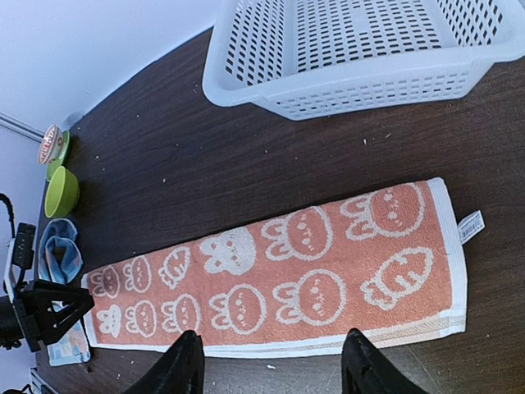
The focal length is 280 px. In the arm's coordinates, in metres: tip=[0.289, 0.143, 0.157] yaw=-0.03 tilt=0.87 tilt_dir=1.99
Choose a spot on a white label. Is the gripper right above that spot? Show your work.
White label: pixel (472, 223)
Going straight down, the gripper lands at: (350, 312)
Offset right in the image ≈ 0.112 m
Offset up in the image ≈ 0.058 m
Image right, in the arm's axes = (cos(yaw), sin(yaw)) = (cos(-0.03), sin(-0.03)) = (1.000, -0.030)
Image up, in the arm's axes = (-sin(yaw), cos(yaw)) = (0.030, 1.000)
Move = offset right × image right + offset up × image up = 0.112 × (1.000, -0.030) + 0.058 × (0.030, 1.000) = (0.114, 0.055) m
New position = tip + move = (0.289, 0.143) + (0.114, 0.055) = (0.403, 0.198) m
Distance to move = √(0.114² + 0.055²) = 0.127 m
Lined up (within 0.02 m)? 0.127 ≥ 0.02, so no
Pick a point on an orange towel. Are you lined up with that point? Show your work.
Orange towel: pixel (280, 286)
Going straight down, the gripper lands at: (350, 312)
Offset right in the image ≈ -0.063 m
Offset up in the image ≈ 0.025 m
Image right, in the arm's axes = (cos(yaw), sin(yaw)) = (cos(-0.03), sin(-0.03)) = (1.000, -0.030)
Image up, in the arm's axes = (-sin(yaw), cos(yaw)) = (0.030, 1.000)
Move = offset right × image right + offset up × image up = -0.063 × (1.000, -0.030) + 0.025 × (0.030, 1.000) = (-0.062, 0.027) m
New position = tip + move = (0.289, 0.143) + (-0.062, 0.027) = (0.227, 0.170) m
Distance to move = √((-0.062)² + 0.027²) = 0.068 m
Lined up (within 0.02 m)? 0.068 ≥ 0.02, so no
